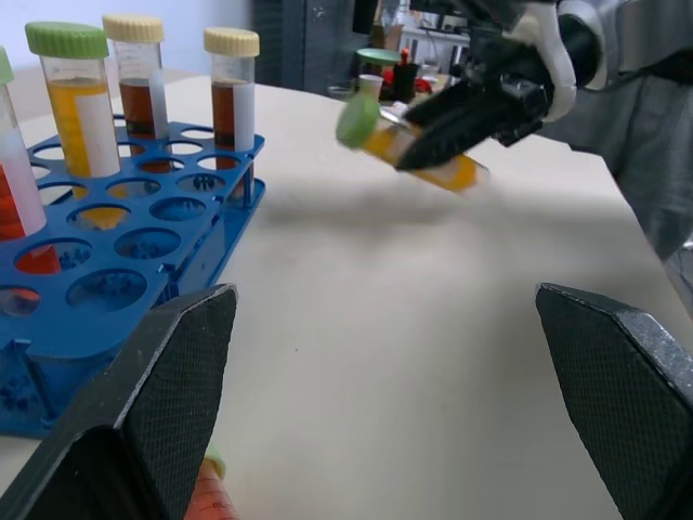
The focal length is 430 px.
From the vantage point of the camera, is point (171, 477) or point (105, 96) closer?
point (171, 477)

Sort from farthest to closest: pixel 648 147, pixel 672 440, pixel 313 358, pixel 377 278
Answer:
1. pixel 648 147
2. pixel 377 278
3. pixel 313 358
4. pixel 672 440

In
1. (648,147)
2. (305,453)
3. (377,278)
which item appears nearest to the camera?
(305,453)

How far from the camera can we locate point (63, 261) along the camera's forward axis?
191 millimetres

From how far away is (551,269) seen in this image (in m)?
0.296

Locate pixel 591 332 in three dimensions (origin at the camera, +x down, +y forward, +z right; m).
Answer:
(0.013, 0.077, 0.045)

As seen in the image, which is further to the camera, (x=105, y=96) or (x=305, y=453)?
(x=105, y=96)

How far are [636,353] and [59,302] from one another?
0.168 m

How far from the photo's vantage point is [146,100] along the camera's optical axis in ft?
0.922

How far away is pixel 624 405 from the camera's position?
0.069 metres

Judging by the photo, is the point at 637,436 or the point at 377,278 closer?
the point at 637,436

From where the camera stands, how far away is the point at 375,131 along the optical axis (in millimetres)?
286

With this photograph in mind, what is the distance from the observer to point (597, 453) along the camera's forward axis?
77 mm

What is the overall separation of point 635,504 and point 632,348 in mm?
24

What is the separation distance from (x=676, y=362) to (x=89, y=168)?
264mm

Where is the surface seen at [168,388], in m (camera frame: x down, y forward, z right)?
(0.020, 0.066, -0.027)

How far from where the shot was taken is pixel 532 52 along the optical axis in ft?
0.862

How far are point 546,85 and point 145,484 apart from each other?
0.290 meters

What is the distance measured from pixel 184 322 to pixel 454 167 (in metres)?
0.262

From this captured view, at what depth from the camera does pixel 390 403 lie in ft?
0.618

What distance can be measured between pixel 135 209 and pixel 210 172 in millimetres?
56

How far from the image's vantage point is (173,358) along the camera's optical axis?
6.9 cm

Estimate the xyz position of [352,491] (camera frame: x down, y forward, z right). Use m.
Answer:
(0.082, 0.154, 0.003)
